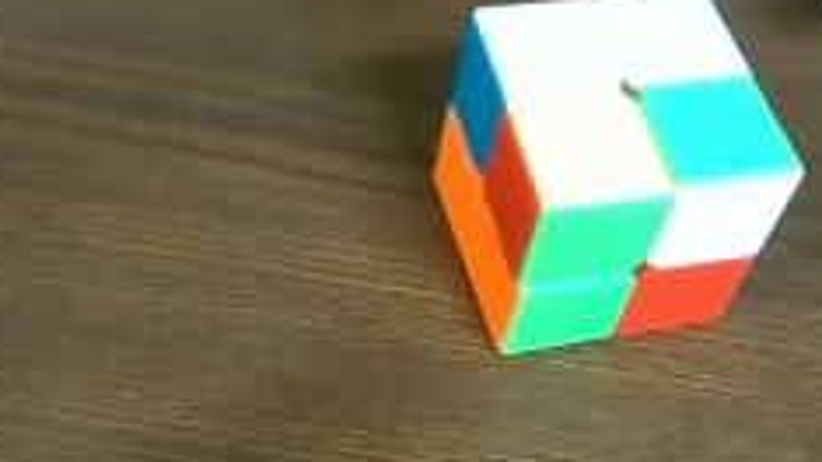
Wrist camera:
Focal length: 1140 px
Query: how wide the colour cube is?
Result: Around 7.1 cm
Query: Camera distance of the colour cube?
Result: Around 20.0 cm
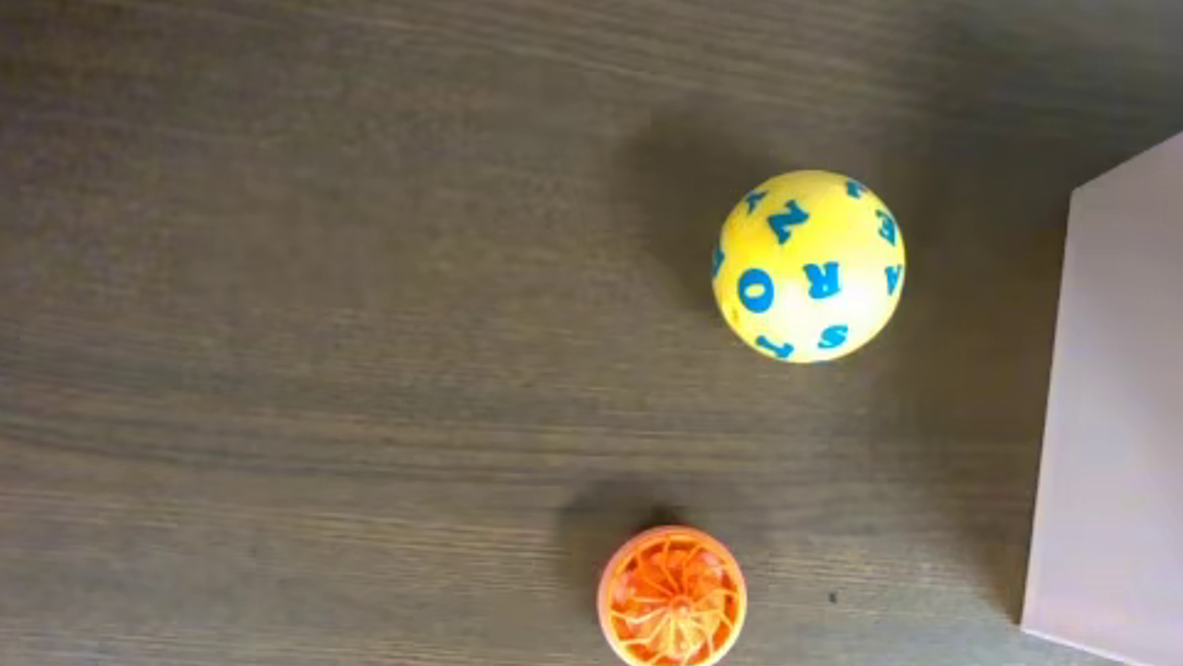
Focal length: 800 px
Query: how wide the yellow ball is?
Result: Around 6.2 cm
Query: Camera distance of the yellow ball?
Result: Around 25.2 cm
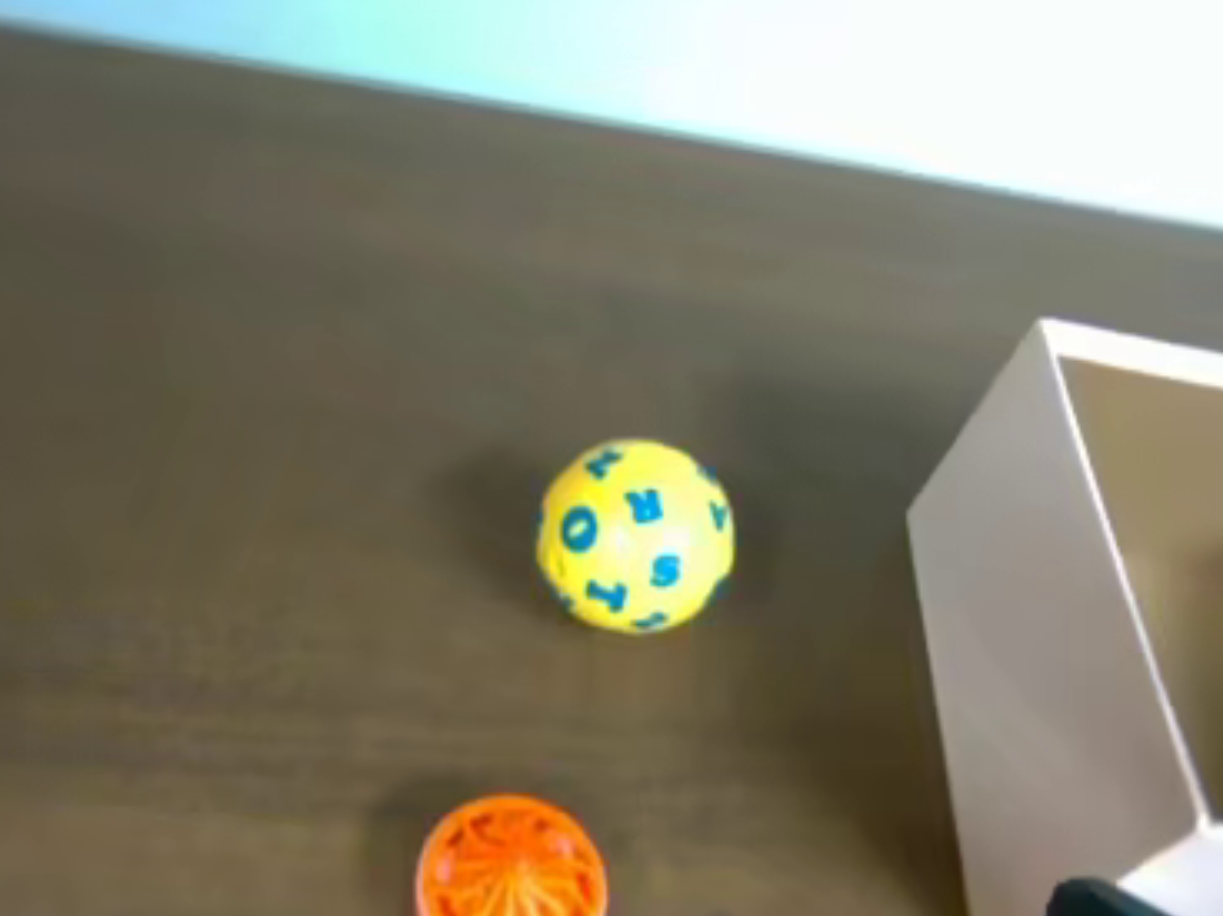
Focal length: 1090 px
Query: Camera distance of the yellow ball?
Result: Around 33.4 cm
